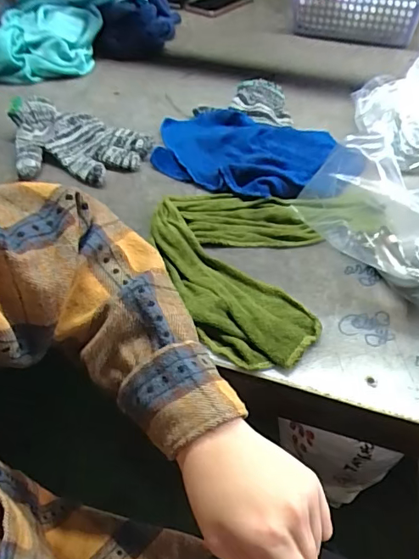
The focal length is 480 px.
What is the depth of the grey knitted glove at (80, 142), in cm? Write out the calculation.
Opposite edges: (14, 138), (151, 151)
Actual size ≈ 17.7 cm
Size in pixels = √((151 - 14)² + (151 - 138)²) = 138 px
Depth = focal length · actual size / size in pixels = 480 · 17.7 / 138 = 61.6 cm
